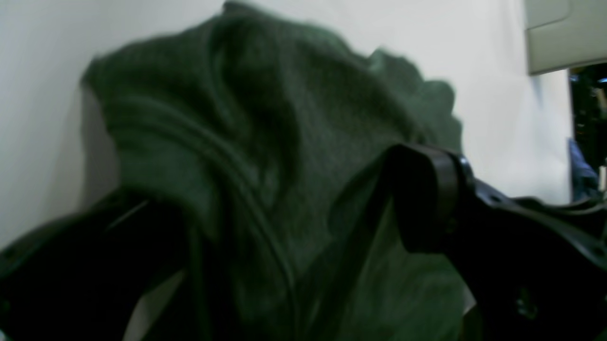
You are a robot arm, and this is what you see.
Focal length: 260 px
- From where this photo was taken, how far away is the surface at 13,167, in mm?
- 75 millimetres.
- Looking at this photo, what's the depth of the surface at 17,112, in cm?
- It's roughly 7.6 centimetres from the lens.
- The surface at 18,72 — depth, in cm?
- Depth: 7.6 centimetres.
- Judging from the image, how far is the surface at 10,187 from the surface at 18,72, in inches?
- roughly 1.4 inches
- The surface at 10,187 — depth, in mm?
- I'd estimate 74 millimetres.
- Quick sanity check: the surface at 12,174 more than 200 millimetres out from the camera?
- no
